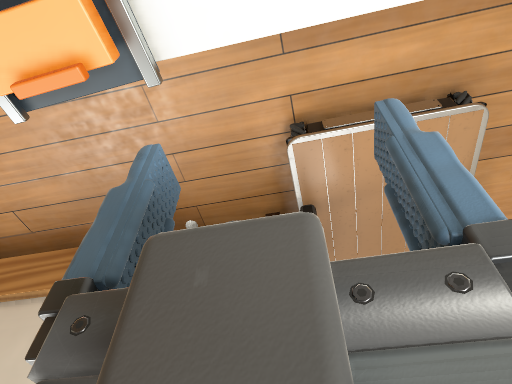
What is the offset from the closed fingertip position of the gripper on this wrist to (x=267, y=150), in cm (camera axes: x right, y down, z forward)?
(3.5, -12.7, 104.6)

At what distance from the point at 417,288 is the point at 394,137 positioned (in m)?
0.069

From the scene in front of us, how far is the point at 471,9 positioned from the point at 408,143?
3.479ft

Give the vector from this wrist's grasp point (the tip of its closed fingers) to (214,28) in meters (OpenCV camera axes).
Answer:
(-0.039, -0.111, 0.115)

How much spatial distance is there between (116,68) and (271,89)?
820 millimetres

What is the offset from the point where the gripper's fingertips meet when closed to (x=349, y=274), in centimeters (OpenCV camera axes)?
(1.4, 3.7, -8.7)

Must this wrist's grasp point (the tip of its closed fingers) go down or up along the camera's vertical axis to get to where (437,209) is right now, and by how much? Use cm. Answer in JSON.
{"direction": "down", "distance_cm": 2.4}

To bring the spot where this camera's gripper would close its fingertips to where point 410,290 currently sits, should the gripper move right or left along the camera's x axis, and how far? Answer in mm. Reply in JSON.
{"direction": "right", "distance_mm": 24}

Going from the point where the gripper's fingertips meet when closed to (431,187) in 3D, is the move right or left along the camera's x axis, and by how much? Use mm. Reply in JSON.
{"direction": "right", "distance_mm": 45}

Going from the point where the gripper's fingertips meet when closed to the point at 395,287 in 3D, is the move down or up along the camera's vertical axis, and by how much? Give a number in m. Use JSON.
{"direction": "down", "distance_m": 0.038}

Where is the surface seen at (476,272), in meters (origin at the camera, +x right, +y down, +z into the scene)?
(0.042, 0.015, 0.065)

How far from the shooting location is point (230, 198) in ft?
4.435

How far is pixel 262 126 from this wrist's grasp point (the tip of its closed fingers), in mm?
1005

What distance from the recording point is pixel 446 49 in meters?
0.975

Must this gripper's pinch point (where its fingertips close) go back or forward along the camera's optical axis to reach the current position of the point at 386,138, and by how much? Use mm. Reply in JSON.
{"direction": "back", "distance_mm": 29}

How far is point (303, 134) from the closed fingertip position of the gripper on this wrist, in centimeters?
88.1

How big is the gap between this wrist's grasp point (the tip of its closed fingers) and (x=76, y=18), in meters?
0.182

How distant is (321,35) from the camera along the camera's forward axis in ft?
3.128

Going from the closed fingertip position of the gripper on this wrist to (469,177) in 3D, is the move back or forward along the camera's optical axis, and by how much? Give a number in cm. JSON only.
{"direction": "back", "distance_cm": 6.0}

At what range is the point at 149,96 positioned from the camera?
3.527 feet
